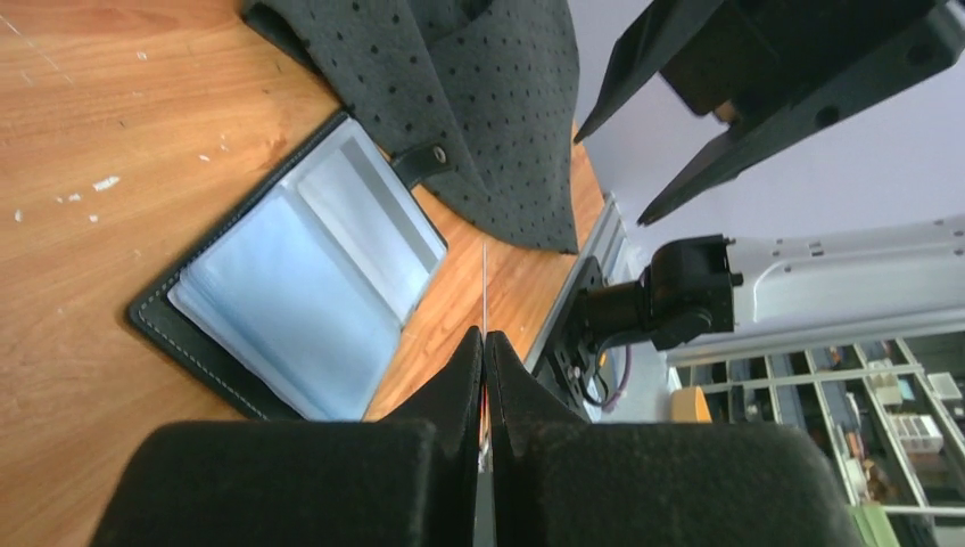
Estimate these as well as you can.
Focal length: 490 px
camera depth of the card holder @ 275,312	19 cm.
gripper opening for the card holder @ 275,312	10 cm.
